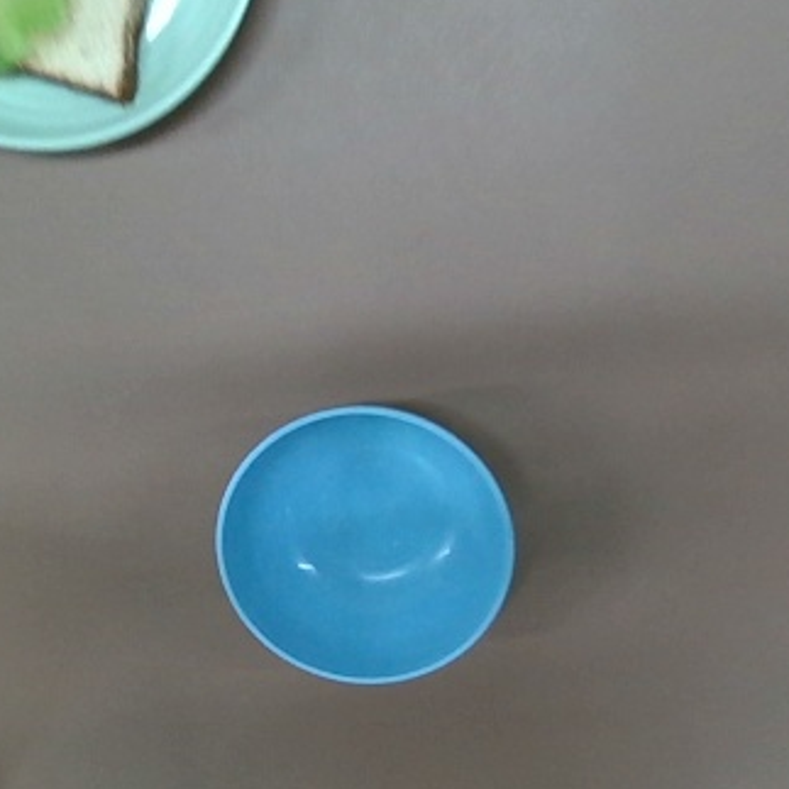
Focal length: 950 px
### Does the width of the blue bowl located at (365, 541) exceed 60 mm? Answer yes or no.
yes

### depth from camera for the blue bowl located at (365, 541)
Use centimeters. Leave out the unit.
47.3

